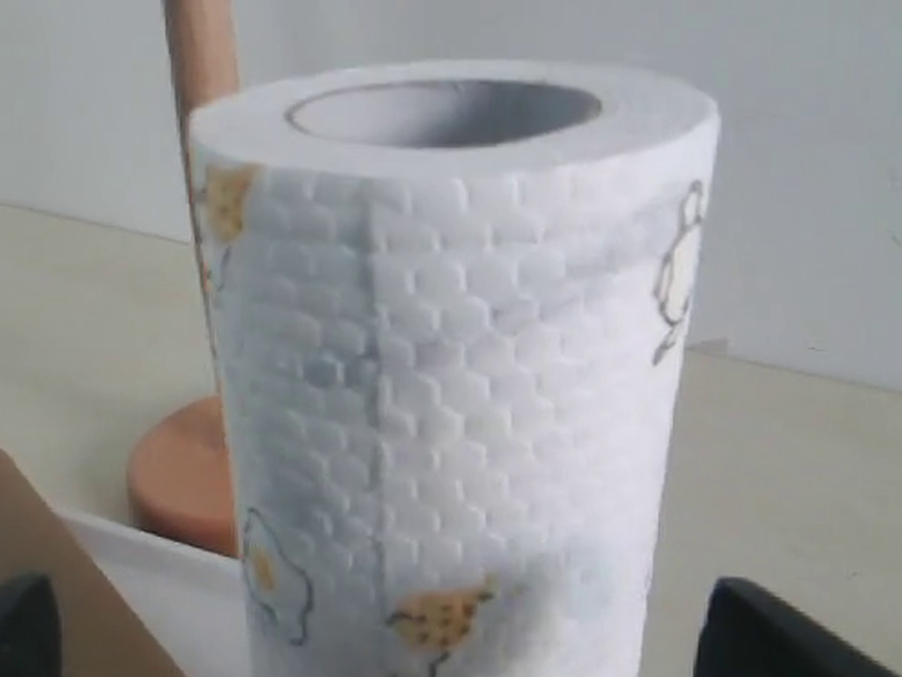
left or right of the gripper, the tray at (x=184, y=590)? Left.
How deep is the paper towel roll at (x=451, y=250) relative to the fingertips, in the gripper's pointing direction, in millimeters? Approx. 12 millimeters.
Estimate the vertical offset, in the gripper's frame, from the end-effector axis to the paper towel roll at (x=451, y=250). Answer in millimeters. Up 50 millimeters.
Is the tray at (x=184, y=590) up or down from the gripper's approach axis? Down.
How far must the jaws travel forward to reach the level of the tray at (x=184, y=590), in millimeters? Approx. 246 millimeters.
